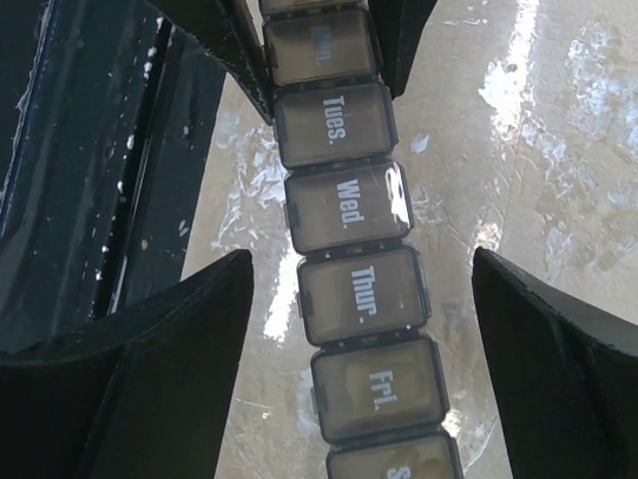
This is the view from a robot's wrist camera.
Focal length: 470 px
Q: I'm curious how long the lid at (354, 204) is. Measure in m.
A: I'd guess 0.039 meters.
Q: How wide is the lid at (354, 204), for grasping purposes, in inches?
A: Something like 1.0 inches.
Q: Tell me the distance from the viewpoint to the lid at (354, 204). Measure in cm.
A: Roughly 14.9 centimeters.
